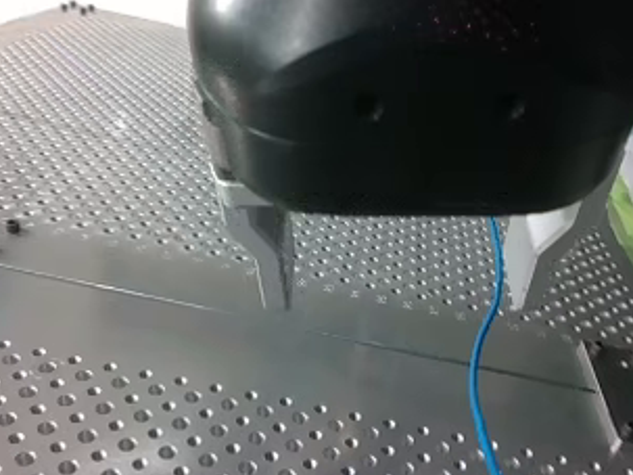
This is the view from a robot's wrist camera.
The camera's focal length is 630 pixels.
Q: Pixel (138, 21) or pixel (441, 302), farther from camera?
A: pixel (138, 21)
